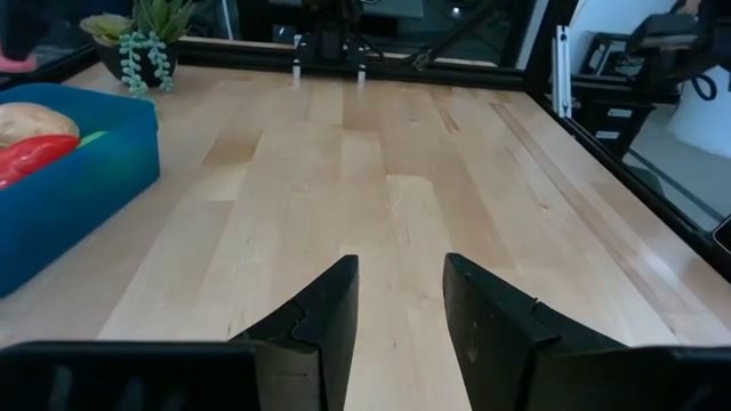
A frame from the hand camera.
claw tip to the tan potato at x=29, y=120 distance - 31.7 centimeters
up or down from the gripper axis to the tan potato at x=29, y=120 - up
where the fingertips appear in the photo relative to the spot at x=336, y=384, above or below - above
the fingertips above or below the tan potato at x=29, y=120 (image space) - below
